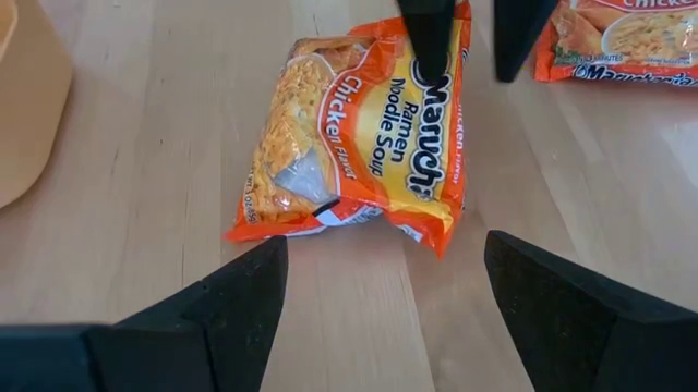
Q: How far should I advance the hand so its fingertips are level with the orange-yellow Maruchan packet at <360, 152>?
A. 6.9 centimeters
B. 4.5 centimeters
A: A
Q: Does the hand's line of travel pass the orange-yellow Maruchan packet at <360, 152> at a distance of 4 centimeters or less?
A. Yes
B. No
A: A
